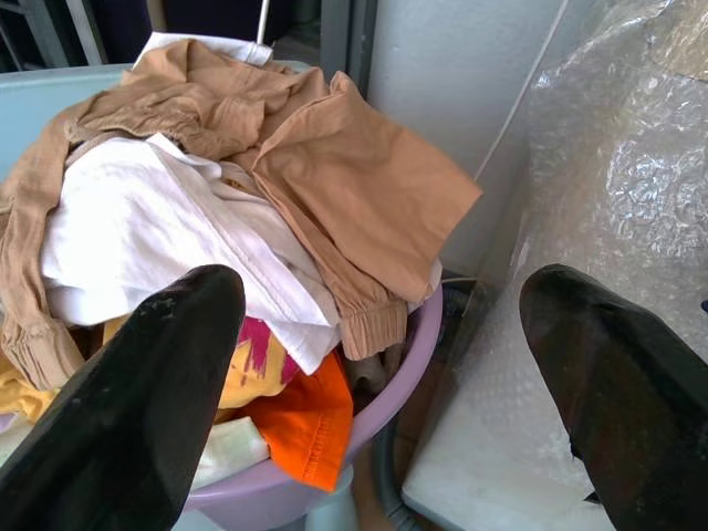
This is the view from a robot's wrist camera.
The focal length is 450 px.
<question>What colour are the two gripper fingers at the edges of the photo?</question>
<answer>The gripper fingers are black.</answer>
<question>Estimate the distance between the camera and the white cloth at (143,233). Measure in centimeters.</question>
<answer>22 centimetres.</answer>
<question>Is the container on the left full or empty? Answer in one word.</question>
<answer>Full</answer>
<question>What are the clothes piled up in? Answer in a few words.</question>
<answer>A round plastic tub or basket</answer>
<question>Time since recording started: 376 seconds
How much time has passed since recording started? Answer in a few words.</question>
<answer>376 seconds</answer>
<question>Measure the straight-line distance from the spot at pixel (238,232) to the tan garment at (321,167). Measure in centimeters.</question>
<answer>10 centimetres.</answer>
